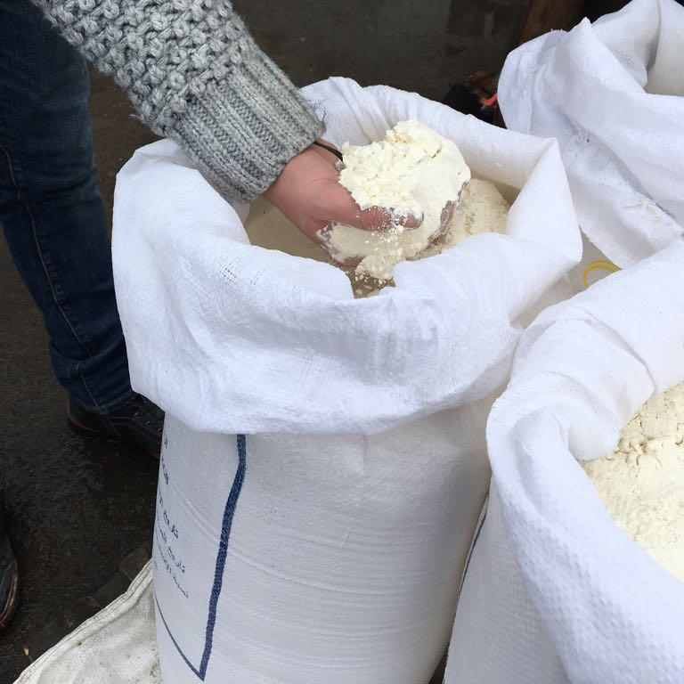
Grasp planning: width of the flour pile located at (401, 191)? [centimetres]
around 12.0cm
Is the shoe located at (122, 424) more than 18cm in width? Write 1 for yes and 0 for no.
0
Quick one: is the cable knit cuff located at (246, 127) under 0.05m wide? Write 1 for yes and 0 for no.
0
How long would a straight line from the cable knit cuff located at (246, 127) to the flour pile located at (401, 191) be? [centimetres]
around 17.2cm
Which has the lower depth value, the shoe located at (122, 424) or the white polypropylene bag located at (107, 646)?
the white polypropylene bag
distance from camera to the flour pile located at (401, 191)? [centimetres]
around 110.0cm
